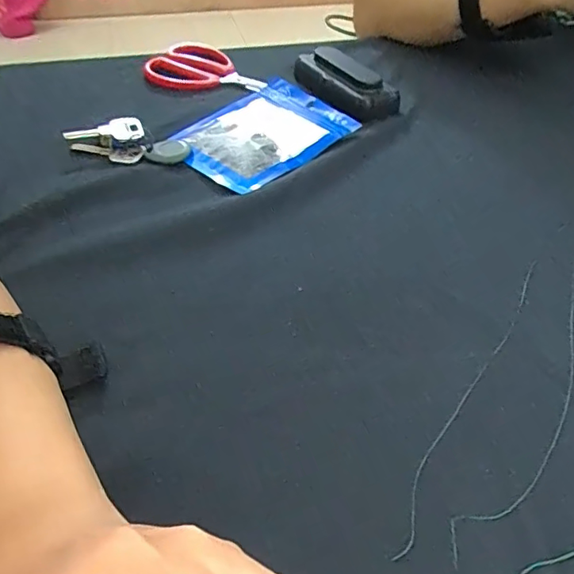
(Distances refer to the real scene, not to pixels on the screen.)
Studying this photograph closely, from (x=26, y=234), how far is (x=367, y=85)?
0.972ft

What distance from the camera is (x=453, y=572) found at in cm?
20.8

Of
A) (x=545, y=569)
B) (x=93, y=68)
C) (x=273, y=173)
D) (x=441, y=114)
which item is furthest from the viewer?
(x=93, y=68)

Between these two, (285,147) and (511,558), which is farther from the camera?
(285,147)

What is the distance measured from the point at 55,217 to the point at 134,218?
0.049 m

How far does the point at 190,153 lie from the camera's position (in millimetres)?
404

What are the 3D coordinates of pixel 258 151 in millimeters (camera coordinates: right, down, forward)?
(-22, -101, 396)

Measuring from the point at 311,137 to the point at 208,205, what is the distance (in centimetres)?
10.8

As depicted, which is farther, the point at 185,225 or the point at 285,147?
the point at 285,147

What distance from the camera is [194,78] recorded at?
49.9cm

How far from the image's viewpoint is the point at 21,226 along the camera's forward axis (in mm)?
335

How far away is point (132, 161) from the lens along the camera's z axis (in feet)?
1.292

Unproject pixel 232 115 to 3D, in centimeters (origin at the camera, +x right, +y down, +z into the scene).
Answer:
(-4.4, -13.9, 42.9)

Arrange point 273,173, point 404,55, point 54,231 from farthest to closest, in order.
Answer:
1. point 404,55
2. point 273,173
3. point 54,231

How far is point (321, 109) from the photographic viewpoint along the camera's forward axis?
436mm

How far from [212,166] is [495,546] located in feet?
0.961

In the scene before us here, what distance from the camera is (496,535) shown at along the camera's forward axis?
0.218 m

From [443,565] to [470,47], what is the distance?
1.480 ft

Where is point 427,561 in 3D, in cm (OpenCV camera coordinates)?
(5.6, 10.9, 21.0)

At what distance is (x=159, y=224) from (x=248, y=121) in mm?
128

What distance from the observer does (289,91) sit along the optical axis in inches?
17.99

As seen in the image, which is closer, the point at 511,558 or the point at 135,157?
the point at 511,558

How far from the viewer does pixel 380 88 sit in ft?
1.493
